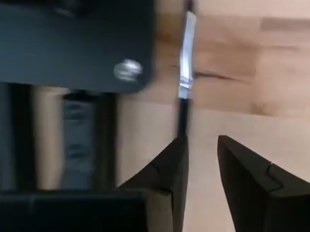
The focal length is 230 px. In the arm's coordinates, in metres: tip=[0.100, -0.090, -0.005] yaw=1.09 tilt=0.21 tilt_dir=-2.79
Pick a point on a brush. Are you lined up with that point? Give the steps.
Brush: pixel (183, 84)
Spot straight below the gripper: (206, 134)
Error right in the image ≈ -0.013 m
Error up in the image ≈ 0.028 m
Image right, in the arm's axes = (cos(yaw), sin(yaw)) = (cos(1.09), sin(1.09)) = (0.462, 0.887)
Image up, in the arm's axes = (-sin(yaw), cos(yaw)) = (-0.887, 0.462)
Move = error right × image right + error up × image up = -0.013 × (0.462, 0.887) + 0.028 × (-0.887, 0.462) = (-0.031, 0.001) m
Goal = tip + move = (0.100, -0.090) + (-0.031, 0.001) = (0.069, -0.089) m
Distance to move = √((-0.031)² + 0.001²) = 0.031 m
Lined up (within 0.02 m)? 0.031 ≥ 0.02, so no
